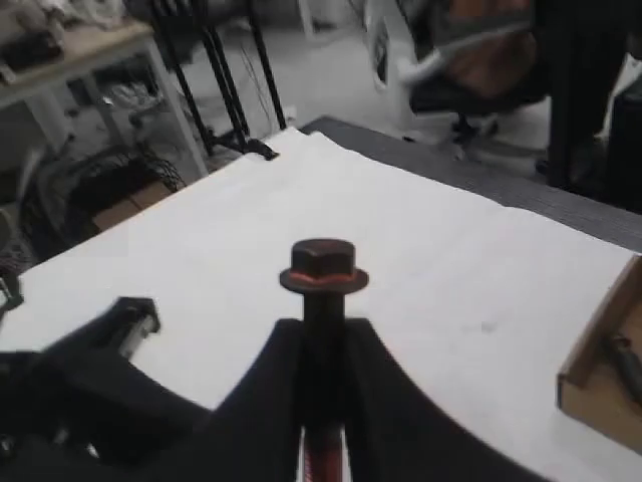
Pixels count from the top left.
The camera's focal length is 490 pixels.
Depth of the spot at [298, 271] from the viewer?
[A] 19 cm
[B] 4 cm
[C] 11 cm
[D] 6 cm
C

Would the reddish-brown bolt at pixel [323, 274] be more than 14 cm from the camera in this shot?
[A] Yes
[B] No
B

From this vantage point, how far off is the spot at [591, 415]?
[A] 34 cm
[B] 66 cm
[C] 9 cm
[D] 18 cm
A

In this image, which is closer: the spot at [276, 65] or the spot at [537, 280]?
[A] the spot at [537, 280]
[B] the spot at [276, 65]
A

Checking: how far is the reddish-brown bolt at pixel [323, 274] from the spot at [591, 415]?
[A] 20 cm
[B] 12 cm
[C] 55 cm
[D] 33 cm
D

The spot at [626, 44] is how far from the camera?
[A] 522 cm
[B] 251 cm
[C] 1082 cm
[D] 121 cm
D

